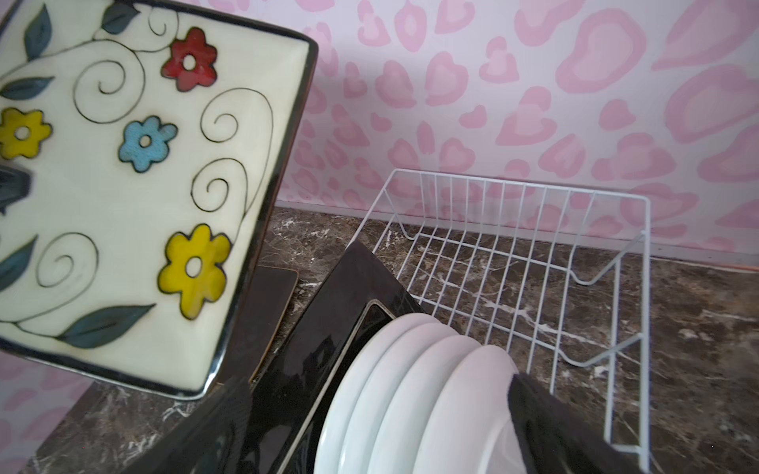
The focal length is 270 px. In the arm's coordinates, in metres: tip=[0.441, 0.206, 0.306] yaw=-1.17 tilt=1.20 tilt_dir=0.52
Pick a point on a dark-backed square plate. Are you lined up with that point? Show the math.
Dark-backed square plate: at (349, 328)
Going straight down, the gripper lands at: (426, 434)
Gap right in the picture ≈ -0.053 m
Gap up in the picture ≈ 0.066 m
Picture right, in the arm's axes = (cos(yaw), sin(yaw)) = (cos(-1.17), sin(-1.17)) = (0.390, -0.921)
Picture up, in the arm's axes = (-sin(yaw), cos(yaw)) = (0.921, 0.390)
Move = gap right × picture right + gap up × picture up = -0.053 × (0.390, -0.921) + 0.066 × (0.921, 0.390) = (0.040, 0.075) m
Target = tip + move = (0.441, 0.206) + (0.040, 0.075) = (0.481, 0.281) m
Distance to move = √(0.040² + 0.075²) = 0.085 m
Lined up (within 0.02 m)? 0.085 ≥ 0.02, so no
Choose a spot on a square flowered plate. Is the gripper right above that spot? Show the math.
Square flowered plate: at (123, 185)
Going straight down, the gripper lands at: (426, 434)
Gap right in the picture ≈ -0.156 m
Gap up in the picture ≈ 0.108 m
Picture right, in the arm's axes = (cos(yaw), sin(yaw)) = (cos(-1.17), sin(-1.17)) = (0.390, -0.921)
Picture up, in the arm's axes = (-sin(yaw), cos(yaw)) = (0.921, 0.390)
Move = gap right × picture right + gap up × picture up = -0.156 × (0.390, -0.921) + 0.108 × (0.921, 0.390) = (0.039, 0.186) m
Target = tip + move = (0.441, 0.206) + (0.039, 0.186) = (0.480, 0.392) m
Distance to move = √(0.039² + 0.186²) = 0.190 m
Lined up (within 0.02 m)? 0.190 ≥ 0.02, so no
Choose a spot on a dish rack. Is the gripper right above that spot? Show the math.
Dish rack: at (533, 262)
Going straight down, the gripper lands at: (426, 434)
Gap right in the picture ≈ 0.166 m
Gap up in the picture ≈ 0.224 m
Picture right, in the arm's axes = (cos(yaw), sin(yaw)) = (cos(-1.17), sin(-1.17)) = (0.390, -0.921)
Picture up, in the arm's axes = (-sin(yaw), cos(yaw)) = (0.921, 0.390)
Move = gap right × picture right + gap up × picture up = 0.166 × (0.390, -0.921) + 0.224 × (0.921, 0.390) = (0.271, -0.066) m
Target = tip + move = (0.441, 0.206) + (0.271, -0.066) = (0.712, 0.140) m
Distance to move = √(0.271² + (-0.066)²) = 0.279 m
Lined up (within 0.02 m)? 0.279 ≥ 0.02, so no
